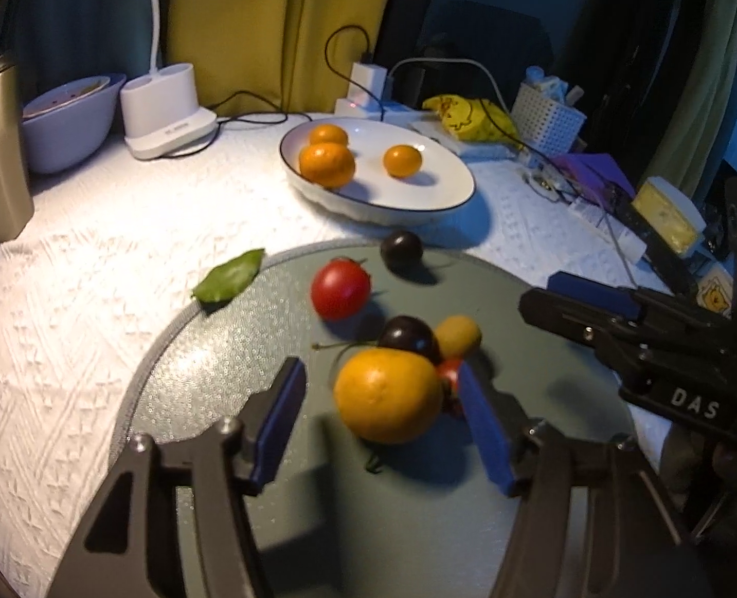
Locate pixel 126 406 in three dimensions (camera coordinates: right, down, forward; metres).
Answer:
(-0.115, 0.052, 0.110)

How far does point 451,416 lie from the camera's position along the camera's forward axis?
0.14 metres

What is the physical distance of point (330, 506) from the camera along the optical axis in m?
0.11

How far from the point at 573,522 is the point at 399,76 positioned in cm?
51.4

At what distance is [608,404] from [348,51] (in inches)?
18.24

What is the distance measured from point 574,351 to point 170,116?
44.5 cm

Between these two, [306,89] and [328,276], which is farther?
[306,89]

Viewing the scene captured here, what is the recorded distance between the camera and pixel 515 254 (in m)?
0.25

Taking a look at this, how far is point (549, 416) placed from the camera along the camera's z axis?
0.508ft

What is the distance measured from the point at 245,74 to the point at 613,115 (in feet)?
3.54

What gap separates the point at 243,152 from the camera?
27.6cm

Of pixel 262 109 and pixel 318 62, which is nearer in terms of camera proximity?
pixel 318 62

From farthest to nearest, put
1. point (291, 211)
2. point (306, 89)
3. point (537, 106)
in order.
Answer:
point (537, 106)
point (306, 89)
point (291, 211)

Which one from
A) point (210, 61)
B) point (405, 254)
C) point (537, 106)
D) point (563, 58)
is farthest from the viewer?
point (563, 58)

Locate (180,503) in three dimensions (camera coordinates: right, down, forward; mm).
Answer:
(-79, 86, 93)

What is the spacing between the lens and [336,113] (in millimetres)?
379

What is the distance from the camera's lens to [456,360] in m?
0.14

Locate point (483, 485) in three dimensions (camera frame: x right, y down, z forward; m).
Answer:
(0.054, 0.091, 0.125)

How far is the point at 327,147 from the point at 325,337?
0.14 meters

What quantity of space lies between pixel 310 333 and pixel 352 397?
61 mm

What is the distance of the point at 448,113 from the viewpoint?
350mm

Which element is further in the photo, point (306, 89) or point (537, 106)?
point (537, 106)

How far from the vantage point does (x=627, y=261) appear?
0.30 m
